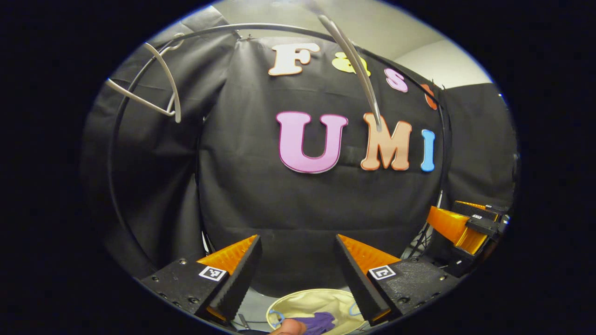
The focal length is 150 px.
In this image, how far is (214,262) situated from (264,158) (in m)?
0.539

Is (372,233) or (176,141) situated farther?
(372,233)

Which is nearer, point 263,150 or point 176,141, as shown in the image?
point 176,141

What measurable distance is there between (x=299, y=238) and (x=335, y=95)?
0.757 meters

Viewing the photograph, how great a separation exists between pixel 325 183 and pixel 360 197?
19.7cm

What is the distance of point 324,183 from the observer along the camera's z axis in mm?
625

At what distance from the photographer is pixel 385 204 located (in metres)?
0.630

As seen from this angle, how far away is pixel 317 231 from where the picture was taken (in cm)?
62.6

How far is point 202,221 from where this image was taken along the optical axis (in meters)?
0.540

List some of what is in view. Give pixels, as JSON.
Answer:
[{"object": "cream laundry hamper", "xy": [300, 300]}, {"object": "dark rail", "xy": [260, 26]}]

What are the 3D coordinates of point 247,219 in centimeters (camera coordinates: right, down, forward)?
(-20.8, 23.8, 58.5)

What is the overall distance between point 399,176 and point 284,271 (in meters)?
0.844

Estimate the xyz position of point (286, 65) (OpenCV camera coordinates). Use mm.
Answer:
(-49, -573, 543)

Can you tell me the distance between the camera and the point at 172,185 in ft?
1.323

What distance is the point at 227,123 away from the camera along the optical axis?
565 millimetres

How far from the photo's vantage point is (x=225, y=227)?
56.3cm

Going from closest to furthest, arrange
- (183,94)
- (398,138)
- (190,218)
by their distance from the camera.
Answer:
(183,94) → (190,218) → (398,138)

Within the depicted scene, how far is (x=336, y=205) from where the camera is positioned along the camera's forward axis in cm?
63.5
